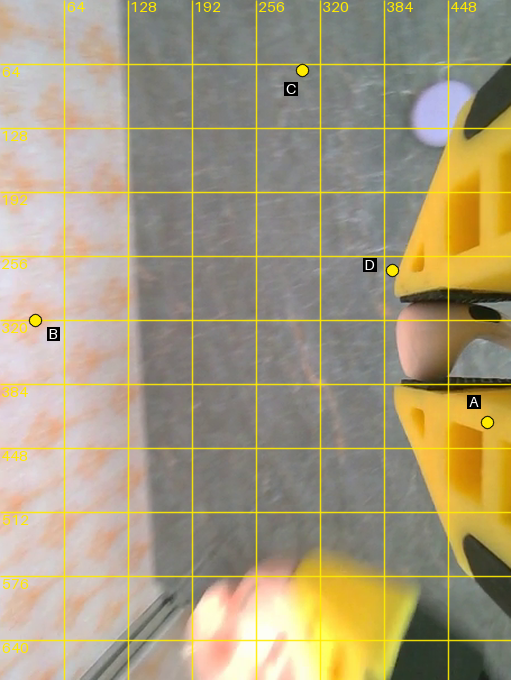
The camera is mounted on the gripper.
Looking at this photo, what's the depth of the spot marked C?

42 cm.

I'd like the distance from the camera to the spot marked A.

6 cm.

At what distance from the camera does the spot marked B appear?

49 cm.

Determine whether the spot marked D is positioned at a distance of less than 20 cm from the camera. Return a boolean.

False

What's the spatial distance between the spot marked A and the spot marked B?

52 cm.

